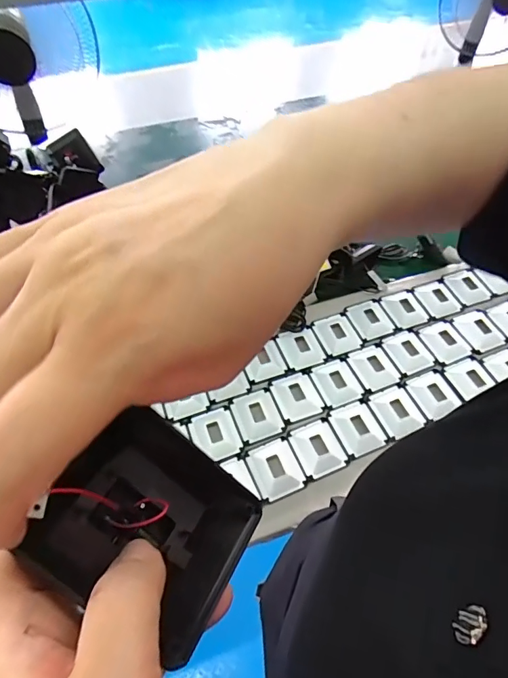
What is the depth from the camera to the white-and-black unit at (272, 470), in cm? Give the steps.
Opposite edges: (265, 445), (287, 495)
Physical size across the line of sight ≈ 7.7 cm
Size in pixels = √((287 − 265)² + (495 − 445)²) = 55 px
Focal length ≈ 440 px
Distance = focal length × physical size / size in pixels = 440 × 7.7 / 55 = 61.6 cm
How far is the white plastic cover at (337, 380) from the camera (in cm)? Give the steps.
Opposite edges: (326, 363), (348, 403)
Physical size across the line of sight ≈ 7.2 cm
Size in pixels = √((348 − 326)² + (403 − 363)²) = 46 px
Distance = focal length × physical size / size in pixels = 440 × 7.2 / 46 = 68.9 cm
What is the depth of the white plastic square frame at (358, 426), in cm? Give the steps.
Opposite edges: (345, 406), (371, 452)
Physical size across the line of sight ≈ 7.9 cm
Size in pixels = √((371 − 345)² + (452 − 406)²) = 53 px
Distance = focal length × physical size / size in pixels = 440 × 7.9 / 53 = 65.6 cm
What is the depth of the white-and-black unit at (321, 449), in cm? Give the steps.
Opposite edges: (306, 425), (330, 473)
Physical size across the line of sight ≈ 7.8 cm
Size in pixels = √((330 − 306)² + (473 − 425)²) = 54 px
Distance = focal length × physical size / size in pixels = 440 × 7.8 / 54 = 63.6 cm
